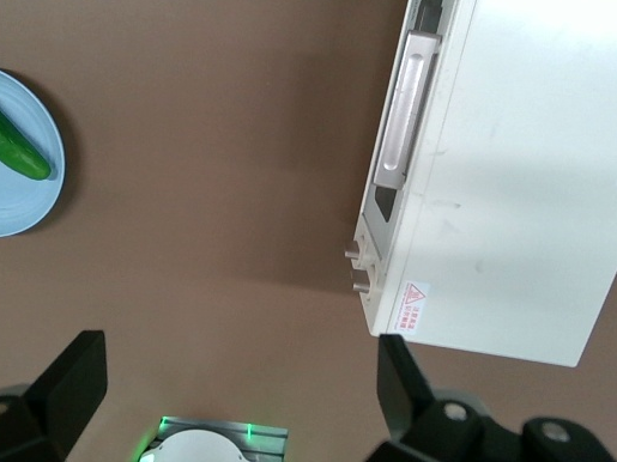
Operator: left or right of the jaws: the handle @ (399, 122)
[A] left [B] right
Robot: B
Operator: Required end-effector translation to the oven @ (514, 139)?
[A] right 0.20 meters, up 0.05 meters and forward 0.23 meters [B] left 0.20 meters, down 0.05 meters and forward 0.23 meters [C] left 0.20 meters, up 0.05 meters and forward 0.23 meters [D] right 0.20 meters, down 0.05 meters and forward 0.23 meters
Robot: A
Operator: how far is the handle @ (399, 122) in front of gripper along the direction its pointing
[A] 0.49 meters [B] 0.25 meters [C] 1.99 meters [D] 0.99 meters
Robot: B
Operator: What's the vertical misalignment between the gripper heading and the handle @ (399, 122), seen in the wrist cam?
[A] up 0.07 meters [B] down 0.07 meters
Robot: A
